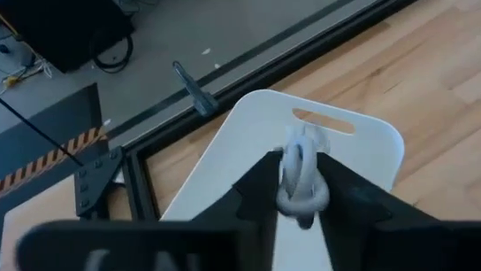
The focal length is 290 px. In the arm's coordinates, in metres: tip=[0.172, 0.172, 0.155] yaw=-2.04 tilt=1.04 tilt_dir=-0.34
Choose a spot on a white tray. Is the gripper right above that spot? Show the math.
White tray: pixel (369, 150)
Going straight down, the gripper lands at: (300, 168)
Error right in the image: about 0.044 m
Error up in the image: about 0.073 m
Image right, in the arm's axes = (cos(yaw), sin(yaw)) = (cos(-2.04), sin(-2.04)) = (-0.452, -0.892)
Image up, in the arm's axes = (-sin(yaw), cos(yaw)) = (0.892, -0.452)
Move = error right * image right + error up * image up = 0.044 * (-0.452, -0.892) + 0.073 * (0.892, -0.452) = (0.045, -0.072) m
Target = tip + move = (0.172, 0.172) + (0.045, -0.072) = (0.217, 0.100) m
Distance to move = sqrt(0.045^2 + (-0.072)^2) = 0.085 m
Lined up (within 0.02 m)? 0.085 >= 0.02, so no
